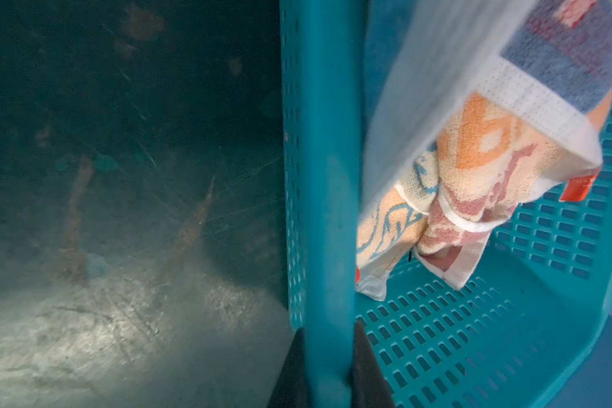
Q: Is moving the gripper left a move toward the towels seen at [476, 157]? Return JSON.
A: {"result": false}
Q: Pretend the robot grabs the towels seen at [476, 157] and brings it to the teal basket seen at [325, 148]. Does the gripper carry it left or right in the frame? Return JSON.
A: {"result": "left"}
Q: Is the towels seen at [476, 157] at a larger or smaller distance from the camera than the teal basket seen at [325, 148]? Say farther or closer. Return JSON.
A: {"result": "farther"}
